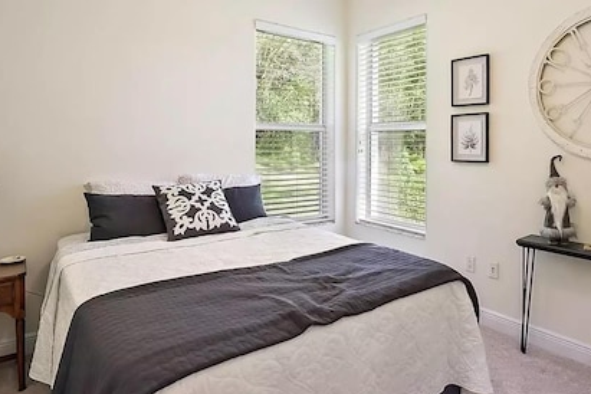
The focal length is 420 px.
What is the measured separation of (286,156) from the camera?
381cm

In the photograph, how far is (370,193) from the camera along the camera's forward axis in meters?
3.90

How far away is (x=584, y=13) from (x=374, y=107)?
188 centimetres

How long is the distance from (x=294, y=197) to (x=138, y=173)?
1.35 m

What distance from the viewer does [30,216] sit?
278 cm

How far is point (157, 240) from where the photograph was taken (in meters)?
2.59

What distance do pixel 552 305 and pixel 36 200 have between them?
321 centimetres

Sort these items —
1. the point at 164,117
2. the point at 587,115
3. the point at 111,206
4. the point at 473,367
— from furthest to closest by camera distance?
the point at 164,117 > the point at 111,206 > the point at 587,115 > the point at 473,367

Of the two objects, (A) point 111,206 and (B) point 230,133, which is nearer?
(A) point 111,206

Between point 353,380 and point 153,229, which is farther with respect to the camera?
point 153,229

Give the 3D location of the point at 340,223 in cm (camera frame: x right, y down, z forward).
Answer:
(45, 25, 411)

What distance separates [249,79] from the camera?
346cm

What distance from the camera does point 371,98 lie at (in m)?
3.77

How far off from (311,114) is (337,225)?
3.59 feet

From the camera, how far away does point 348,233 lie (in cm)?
413

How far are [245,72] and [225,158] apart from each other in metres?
0.73

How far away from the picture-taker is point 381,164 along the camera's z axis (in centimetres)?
377

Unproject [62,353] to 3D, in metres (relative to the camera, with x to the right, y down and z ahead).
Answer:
(-0.83, 0.56, 1.72)

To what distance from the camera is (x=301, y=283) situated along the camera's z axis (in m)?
1.83

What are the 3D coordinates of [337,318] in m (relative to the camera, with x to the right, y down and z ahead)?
(0.16, 0.43, 1.54)

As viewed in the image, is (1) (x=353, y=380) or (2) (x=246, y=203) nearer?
(1) (x=353, y=380)

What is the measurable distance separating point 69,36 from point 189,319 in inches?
85.9

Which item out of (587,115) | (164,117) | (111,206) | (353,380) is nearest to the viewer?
(353,380)
